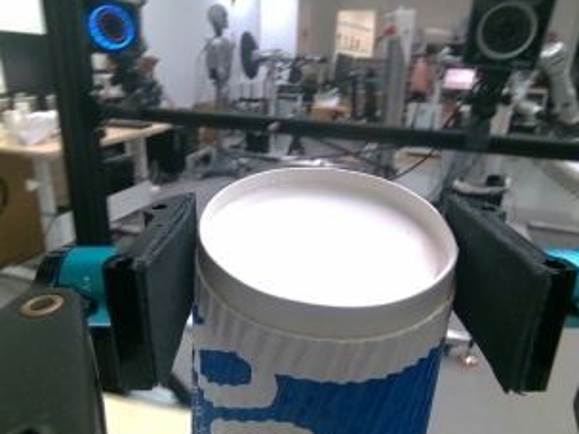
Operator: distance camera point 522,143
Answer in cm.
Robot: 83.6 cm
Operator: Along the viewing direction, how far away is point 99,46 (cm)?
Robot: 96.6 cm
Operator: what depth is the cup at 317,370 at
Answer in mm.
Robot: 70 mm
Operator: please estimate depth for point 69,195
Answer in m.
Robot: 1.188 m
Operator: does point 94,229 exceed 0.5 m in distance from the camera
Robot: yes
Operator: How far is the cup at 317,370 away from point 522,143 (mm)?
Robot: 912 mm
